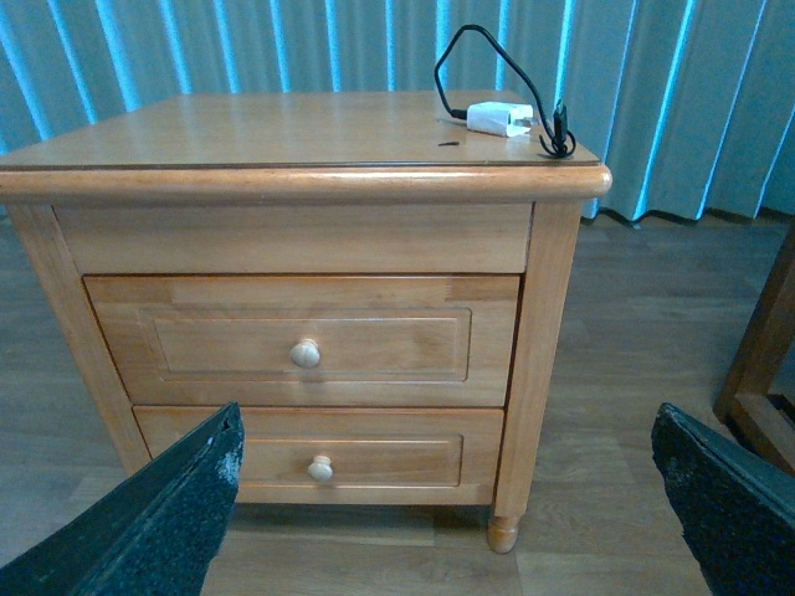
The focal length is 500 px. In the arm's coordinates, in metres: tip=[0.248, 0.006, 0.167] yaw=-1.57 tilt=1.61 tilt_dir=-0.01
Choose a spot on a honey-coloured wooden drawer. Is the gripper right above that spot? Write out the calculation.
Honey-coloured wooden drawer: at (306, 343)
Going straight down, the gripper lands: below the image
Offset right in the image: about -0.094 m
Offset up in the image: about 0.293 m
Image right, in the arm's axes = (cos(yaw), sin(yaw)) = (cos(-1.57), sin(-1.57)) = (0.001, -1.000)
Image up, in the arm's axes = (-sin(yaw), cos(yaw)) = (1.000, 0.001)
Move = offset right * image right + offset up * image up = -0.094 * (0.001, -1.000) + 0.293 * (1.000, 0.001) = (0.293, 0.094) m
Target = tip + move = (0.248, 0.006) + (0.293, 0.094) = (0.541, 0.100) m
Length of the move = sqrt(0.293^2 + 0.094^2) = 0.308 m
Lined up (within 0.02 m)? 0.308 >= 0.02, so no
